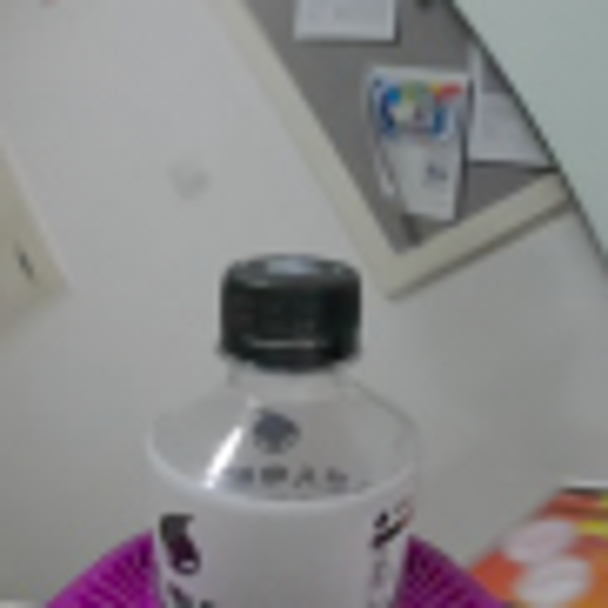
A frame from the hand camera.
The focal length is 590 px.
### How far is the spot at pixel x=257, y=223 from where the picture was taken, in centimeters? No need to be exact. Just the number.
127

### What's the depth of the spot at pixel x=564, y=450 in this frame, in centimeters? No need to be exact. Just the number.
117

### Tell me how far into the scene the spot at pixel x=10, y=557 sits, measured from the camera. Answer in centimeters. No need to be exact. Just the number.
174

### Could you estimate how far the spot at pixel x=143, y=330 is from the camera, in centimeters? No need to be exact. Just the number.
140

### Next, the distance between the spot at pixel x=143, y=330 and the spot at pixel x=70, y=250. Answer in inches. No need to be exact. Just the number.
11

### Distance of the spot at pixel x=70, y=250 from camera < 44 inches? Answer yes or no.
no

